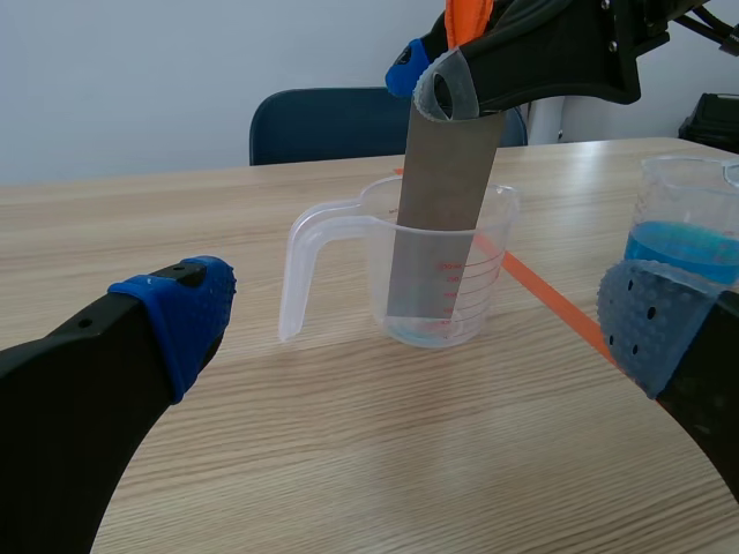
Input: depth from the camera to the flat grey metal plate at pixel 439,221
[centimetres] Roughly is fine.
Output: 25 centimetres
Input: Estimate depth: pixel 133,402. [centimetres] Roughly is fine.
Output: 8 centimetres
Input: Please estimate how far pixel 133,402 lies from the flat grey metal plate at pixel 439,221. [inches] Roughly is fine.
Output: 8 inches
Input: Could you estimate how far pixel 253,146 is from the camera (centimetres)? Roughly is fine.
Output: 71 centimetres
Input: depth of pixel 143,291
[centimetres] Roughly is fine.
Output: 8 centimetres
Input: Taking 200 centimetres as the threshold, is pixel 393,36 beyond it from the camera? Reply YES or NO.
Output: NO
